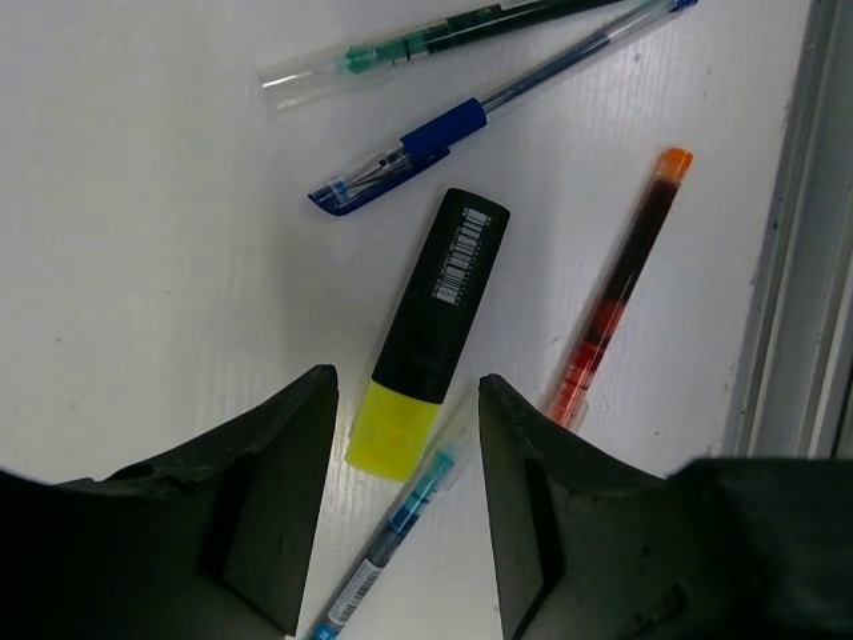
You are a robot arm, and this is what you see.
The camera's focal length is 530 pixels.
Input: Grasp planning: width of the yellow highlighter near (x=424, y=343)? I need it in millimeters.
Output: approx. 26 millimeters
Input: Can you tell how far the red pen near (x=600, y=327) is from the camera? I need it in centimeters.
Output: approx. 19.3 centimeters
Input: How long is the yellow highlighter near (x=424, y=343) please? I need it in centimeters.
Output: approx. 10.4 centimeters
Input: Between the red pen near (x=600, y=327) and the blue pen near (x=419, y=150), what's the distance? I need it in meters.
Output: approx. 0.091 meters
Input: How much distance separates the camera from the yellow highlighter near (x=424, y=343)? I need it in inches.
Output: approx. 7.2 inches
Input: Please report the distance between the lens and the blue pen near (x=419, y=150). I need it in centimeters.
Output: approx. 17.7 centimeters
